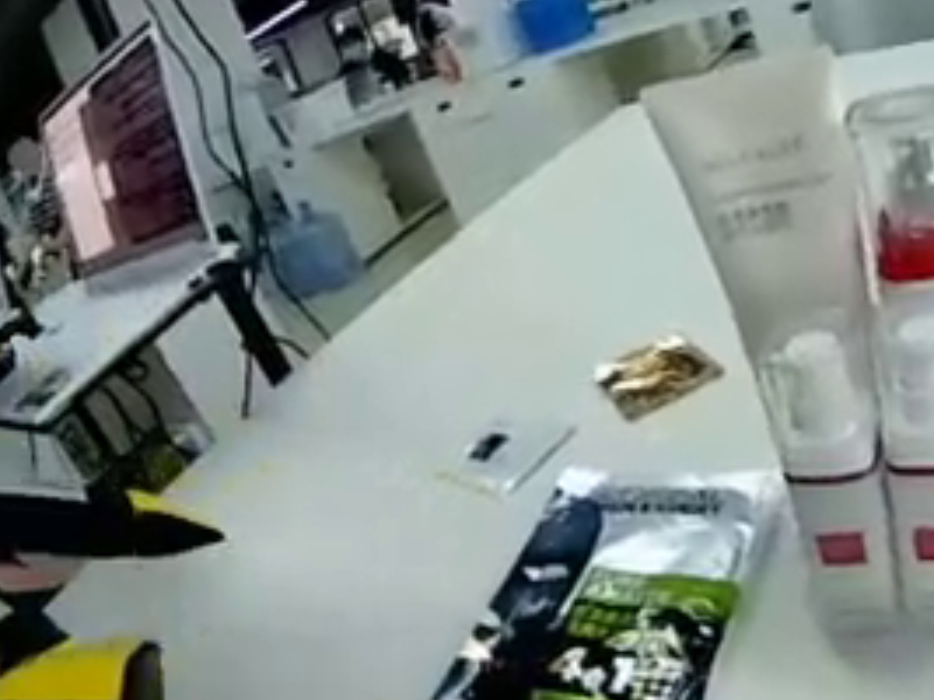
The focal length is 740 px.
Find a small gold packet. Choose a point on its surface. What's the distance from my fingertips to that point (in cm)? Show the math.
Where the fingertips would meet: pixel (636, 612), depth ≈ 12.8 cm
Small gold packet: pixel (666, 369), depth ≈ 43.8 cm
Forward = object depth − fingertip depth = 43.8 − 12.8 = 31.0 cm
Right of the fingertips ≈ 4.3 cm
Down from the fingertips ≈ -2.2 cm
Total distance = √(forward² + right² + down²) = √(31.0² + 4.3² + (-2.2)²) = 31.4 cm
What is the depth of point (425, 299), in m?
0.724
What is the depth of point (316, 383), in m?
0.635
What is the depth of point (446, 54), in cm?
307.4
